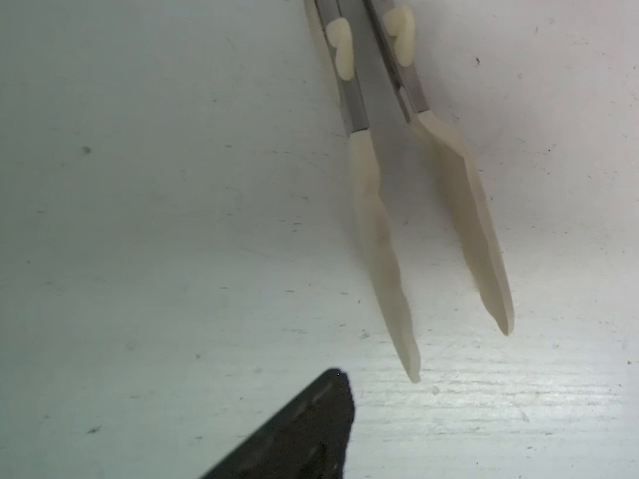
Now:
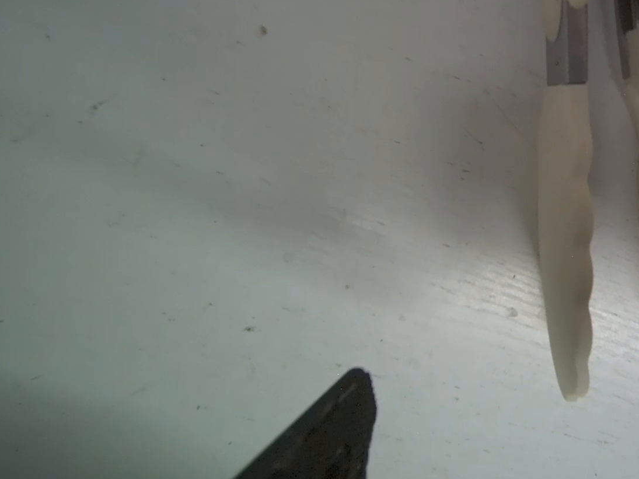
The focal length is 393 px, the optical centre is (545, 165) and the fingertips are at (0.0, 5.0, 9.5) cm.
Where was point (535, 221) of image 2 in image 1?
[359, 244]
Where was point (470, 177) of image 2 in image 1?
[301, 227]
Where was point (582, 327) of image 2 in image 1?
[399, 307]
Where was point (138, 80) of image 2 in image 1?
out of view
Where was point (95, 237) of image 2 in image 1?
out of view
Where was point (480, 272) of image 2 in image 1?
[327, 306]
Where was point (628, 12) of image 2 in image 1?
[394, 75]
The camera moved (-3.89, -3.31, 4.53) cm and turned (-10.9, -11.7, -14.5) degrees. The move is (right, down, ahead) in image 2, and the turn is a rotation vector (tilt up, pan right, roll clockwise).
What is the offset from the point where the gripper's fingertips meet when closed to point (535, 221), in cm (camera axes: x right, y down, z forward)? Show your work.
Match in image 1: (359, 244)
Lens distortion: small
Without the rotation = (359, 244) rotated by (10.9, 11.7, 14.5) degrees = (447, 131)
Disparity in y = 131 - 221 = -90 px
Pixels from centre = 131 - 165 = -34 px
Depth = (focal length * move down - pixels from centre * move ahead) / disparity = (393 * (-3.31) - (-34) * 4.53) / (-90) = (-1300.83 - (-154.02)) / (-90) = -1146.81 / (-90) = 12.7 cm
Right of the camera = (x - centre x) * depth / focal length = (535 - 545) * 12.7 / 393 = -0.3 cm
Down from the camera = (y - centre y) * depth / focal length = (221 - 165) * 12.7 / 393 = 1.8 cm
Offset = (right, down, depth) - fingertips = (-0.3, 1.8, 12.7) - (0.0, 5.0, 9.5) = (-0.3, -3.2, 3.2) cm
Between the fingers? no
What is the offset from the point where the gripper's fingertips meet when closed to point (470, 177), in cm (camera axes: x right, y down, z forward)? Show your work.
Match in image 1: (301, 227)
Lens distortion: small
Without the rotation = (301, 227) rotated by (10.9, 11.7, 14.5) degrees = (402, 102)
Disparity in y = 102 - 177 = -75 px
Pixels from centre = 102 - 165 = -63 px
Depth = (focal length * move down - pixels from centre * move ahead) / disparity = (393 * (-3.31) - (-63) * 4.53) / (-75) = (-1300.83 - (-285.39)) / (-75) = -1015.44 / (-75) = 13.5 cm
Right of the camera = (x - centre x) * depth / focal length = (470 - 545) * 13.5 / 393 = -2.6 cm
Down from the camera = (y - centre y) * depth / focal length = (177 - 165) * 13.5 / 393 = 0.4 cm
Offset = (right, down, depth) - fingertips = (-2.6, 0.4, 13.5) - (0.0, 5.0, 9.5) = (-2.6, -4.6, 4.0) cm
Between the fingers? no
